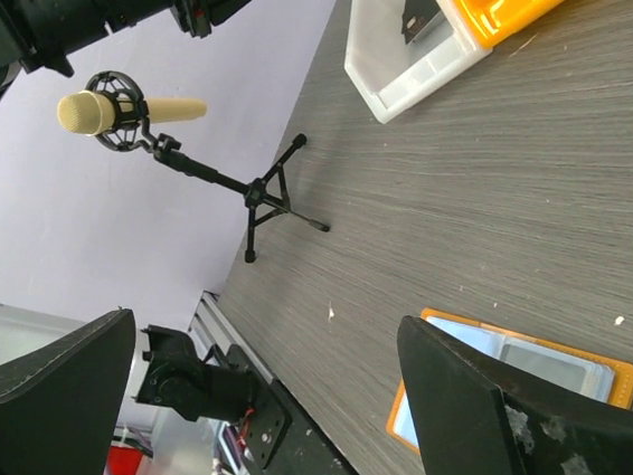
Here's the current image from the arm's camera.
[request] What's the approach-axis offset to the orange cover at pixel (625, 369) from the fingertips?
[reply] ~3.7 centimeters
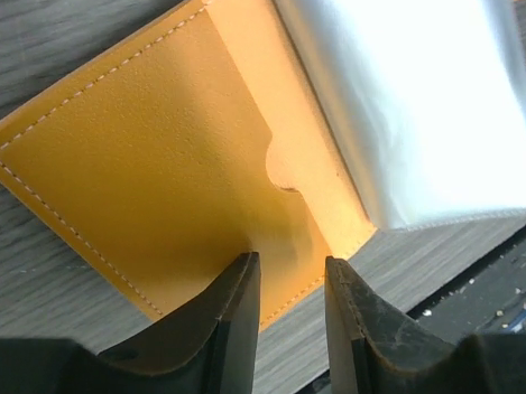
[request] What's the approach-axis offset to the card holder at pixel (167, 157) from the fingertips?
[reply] ~0.6 centimeters
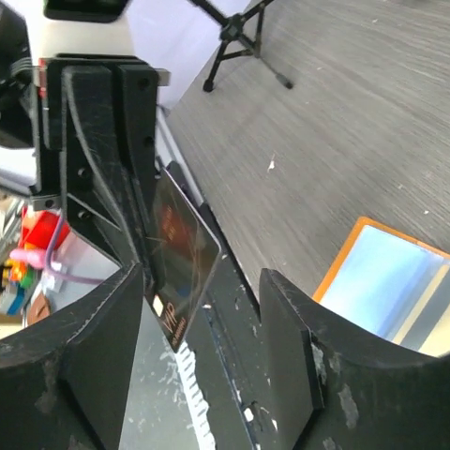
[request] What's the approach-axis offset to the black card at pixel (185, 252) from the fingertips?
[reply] ~3.0 centimeters
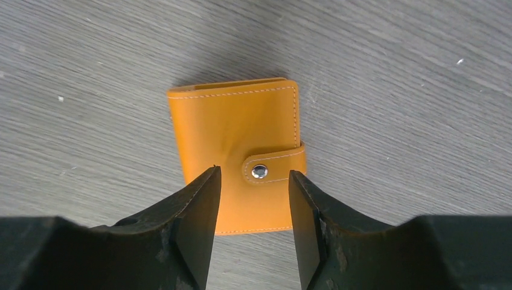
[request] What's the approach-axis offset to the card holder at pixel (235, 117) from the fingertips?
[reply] ~2.5 centimeters
